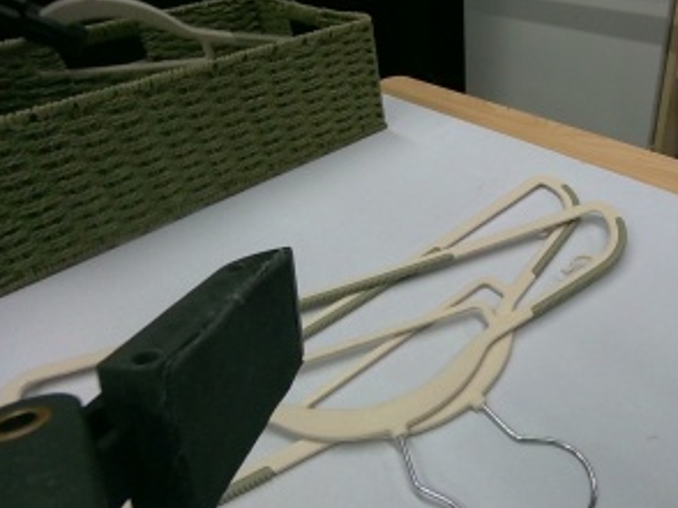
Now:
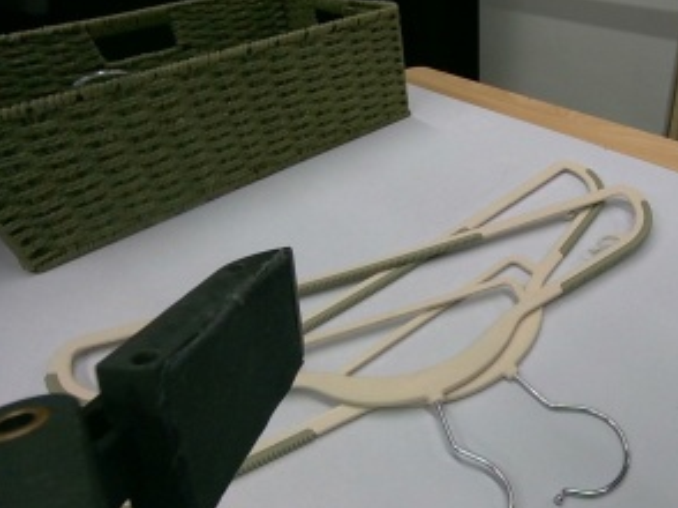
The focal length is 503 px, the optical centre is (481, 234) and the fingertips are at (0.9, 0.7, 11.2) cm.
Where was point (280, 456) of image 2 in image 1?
[235, 496]
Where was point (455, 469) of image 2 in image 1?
out of view
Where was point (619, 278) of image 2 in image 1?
[592, 300]
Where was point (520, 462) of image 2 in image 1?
[484, 501]
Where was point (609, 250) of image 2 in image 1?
[582, 271]
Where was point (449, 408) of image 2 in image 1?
[412, 442]
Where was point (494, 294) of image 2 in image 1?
[464, 318]
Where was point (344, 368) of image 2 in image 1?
[306, 400]
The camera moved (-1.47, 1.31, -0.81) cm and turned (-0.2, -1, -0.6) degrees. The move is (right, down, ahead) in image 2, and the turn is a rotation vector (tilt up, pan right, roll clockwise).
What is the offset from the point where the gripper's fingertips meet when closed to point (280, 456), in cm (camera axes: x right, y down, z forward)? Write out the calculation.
Match in image 1: (235, 496)
Lens distortion: small
Without the rotation = (235, 496) rotated by (0.2, 1, 0.6) degrees = (244, 489)
Shift in x = 244 − 280 = -36 px
Pixels from centre = 244 − 481 = -237 px
Depth = (focal length × move right − pixels from centre × move ahead) ÷ shift = (503 × (-1.47) − (-237) × (-0.81)) ÷ (-36) = (-739.41 − 191.97) ÷ (-36) = -931.38 ÷ (-36) = 25.9 cm
Right of the camera = (x − centre x) × depth ÷ focal length = (280 − 481) × 25.9 ÷ 503 = -10.3 cm
Down from the camera = (y − centre y) × depth ÷ focal length = (456 − 234) × 25.9 ÷ 503 = 11.4 cm
From the fingertips = (right, down, depth) − fingertips = (-10.3, 11.4, 25.9) − (0.9, 0.7, 11.2) = (-11.2, 10.7, 14.7) cm
Is that point where the fingertips would close? no
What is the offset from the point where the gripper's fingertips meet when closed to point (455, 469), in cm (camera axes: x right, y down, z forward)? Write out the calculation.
Match in image 1: out of view, so can't triangulate
Depth by eye ≈ 24.0 cm
Right of the camera = (x − centre x) × depth ÷ focal length = (455 − 481) × 24.0 ÷ 503 = -1.2 cm
Down from the camera = (y − centre y) × depth ÷ focal length = (469 − 234) × 24.0 ÷ 503 = 11.2 cm
From the fingertips = (right, down, depth) − fingertips = (-1.2, 11.2, 24.0) − (0.9, 0.7, 11.2) = (-2.1, 10.5, 12.8) cm
Is that point where the fingertips would close? no
